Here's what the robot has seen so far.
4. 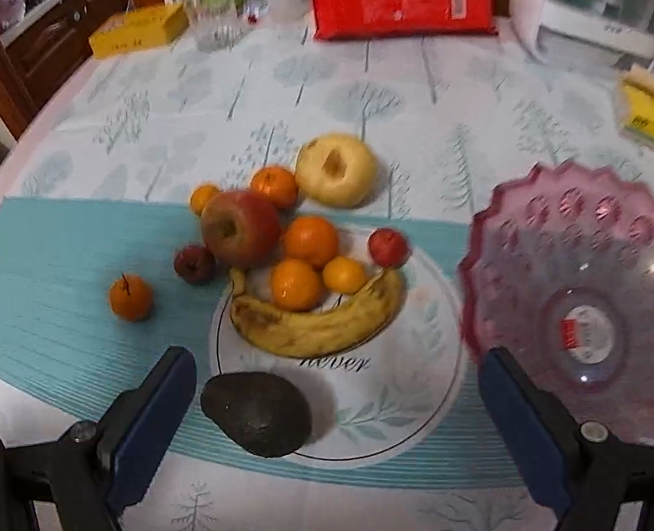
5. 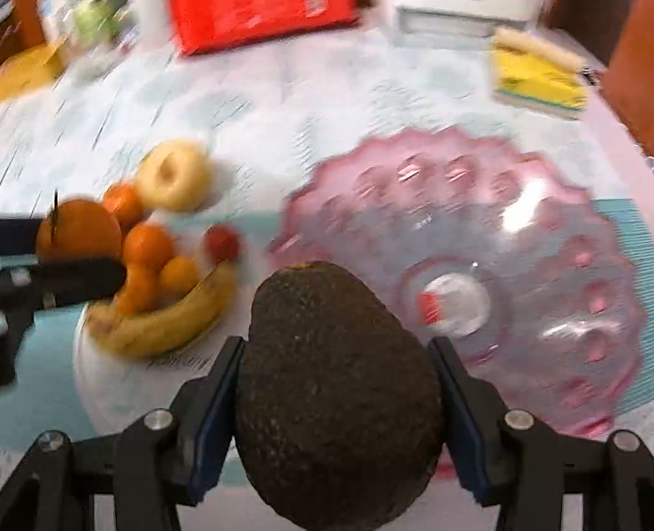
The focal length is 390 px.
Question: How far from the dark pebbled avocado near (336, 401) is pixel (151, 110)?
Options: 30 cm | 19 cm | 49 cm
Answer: 49 cm

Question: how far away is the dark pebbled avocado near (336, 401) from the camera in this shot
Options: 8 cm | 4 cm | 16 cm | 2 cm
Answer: 8 cm

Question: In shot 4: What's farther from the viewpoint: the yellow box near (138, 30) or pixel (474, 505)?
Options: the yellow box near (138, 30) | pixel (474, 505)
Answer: the yellow box near (138, 30)

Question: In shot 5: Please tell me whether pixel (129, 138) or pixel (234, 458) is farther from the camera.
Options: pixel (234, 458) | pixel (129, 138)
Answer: pixel (129, 138)

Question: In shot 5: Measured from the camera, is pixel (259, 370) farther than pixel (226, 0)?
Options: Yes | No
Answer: No

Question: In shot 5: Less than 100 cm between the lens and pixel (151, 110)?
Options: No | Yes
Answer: Yes

